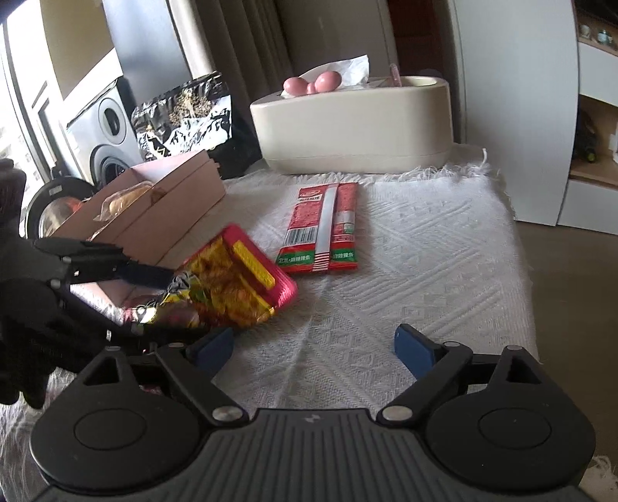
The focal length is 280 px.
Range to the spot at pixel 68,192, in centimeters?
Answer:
Estimated at 95.2 cm.
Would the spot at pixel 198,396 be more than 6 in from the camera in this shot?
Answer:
no
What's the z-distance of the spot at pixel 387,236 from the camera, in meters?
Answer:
Maybe 0.221 m.
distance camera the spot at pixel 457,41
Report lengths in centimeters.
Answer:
Around 61.6 cm.
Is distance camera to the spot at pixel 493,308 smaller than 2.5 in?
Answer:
no
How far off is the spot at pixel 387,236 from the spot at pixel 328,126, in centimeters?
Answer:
14.5 cm
